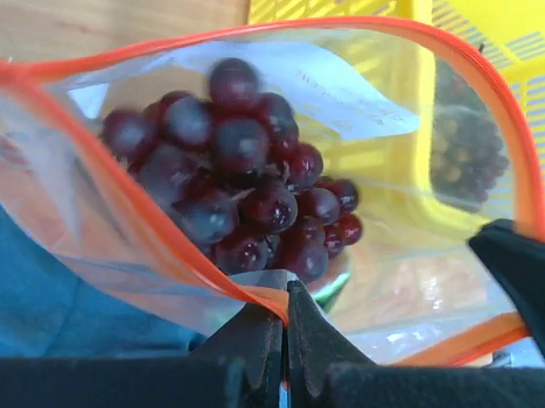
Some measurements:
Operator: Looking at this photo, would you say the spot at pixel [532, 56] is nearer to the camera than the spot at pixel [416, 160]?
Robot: no
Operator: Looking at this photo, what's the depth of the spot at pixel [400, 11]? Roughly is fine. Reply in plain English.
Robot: It's 0.25 metres away.
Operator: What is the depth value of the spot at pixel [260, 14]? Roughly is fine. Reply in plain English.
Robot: Roughly 0.43 metres.
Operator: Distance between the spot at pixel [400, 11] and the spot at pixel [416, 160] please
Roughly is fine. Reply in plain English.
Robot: Somewhere around 0.09 metres.
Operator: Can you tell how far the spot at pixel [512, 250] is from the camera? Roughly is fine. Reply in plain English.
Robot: Approximately 0.16 metres.
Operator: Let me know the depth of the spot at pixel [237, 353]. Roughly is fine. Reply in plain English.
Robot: Maybe 0.08 metres.
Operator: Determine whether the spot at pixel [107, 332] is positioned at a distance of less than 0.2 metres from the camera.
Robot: no
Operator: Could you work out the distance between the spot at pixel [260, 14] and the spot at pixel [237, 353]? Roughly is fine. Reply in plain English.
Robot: It comes to 0.40 metres.
